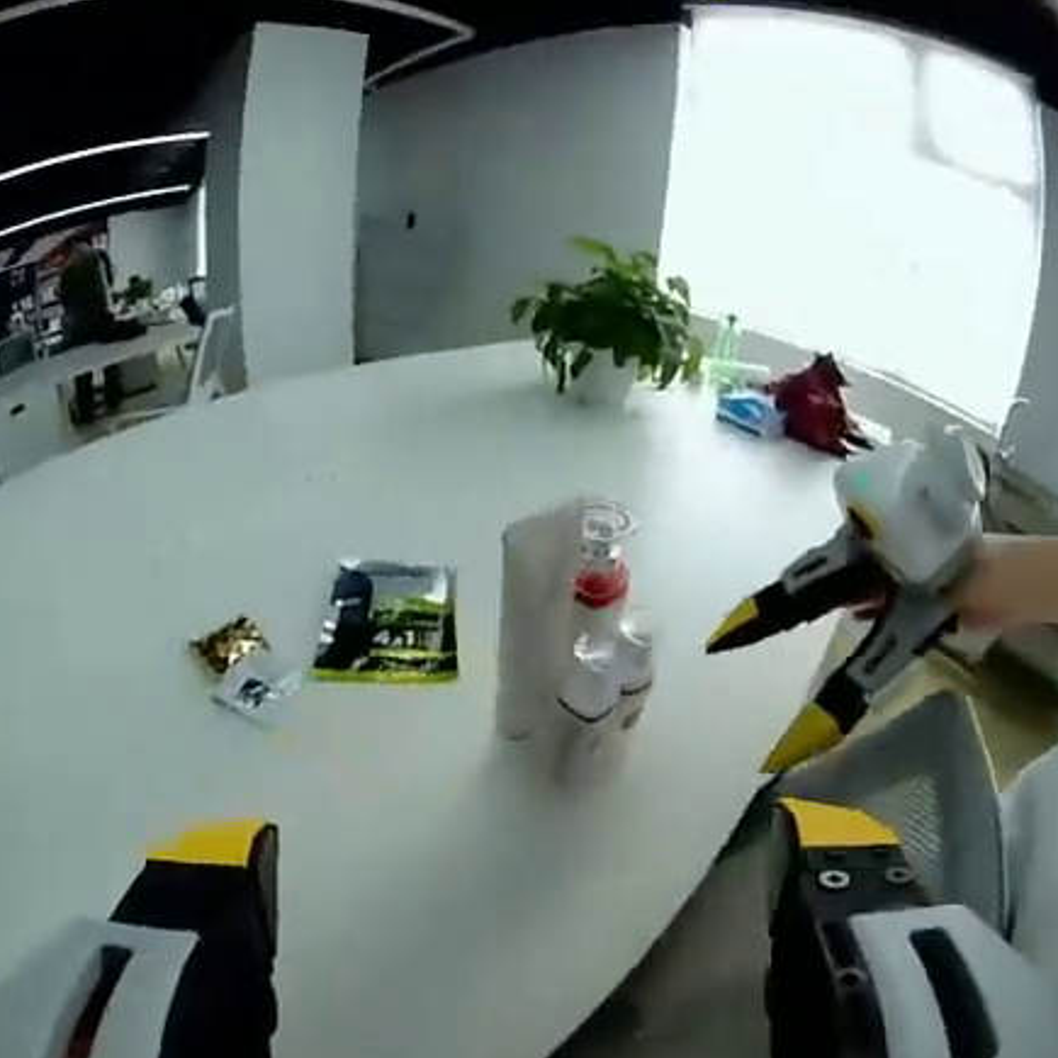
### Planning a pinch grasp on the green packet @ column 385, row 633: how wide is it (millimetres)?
That'd be about 116 mm.

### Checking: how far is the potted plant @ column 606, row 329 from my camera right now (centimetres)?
Its depth is about 89.4 cm.

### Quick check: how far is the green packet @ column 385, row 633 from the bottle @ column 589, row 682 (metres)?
~0.222 m

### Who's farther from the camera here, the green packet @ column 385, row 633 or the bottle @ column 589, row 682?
Probably the green packet.

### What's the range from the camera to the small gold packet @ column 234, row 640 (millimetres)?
It's 407 mm away.

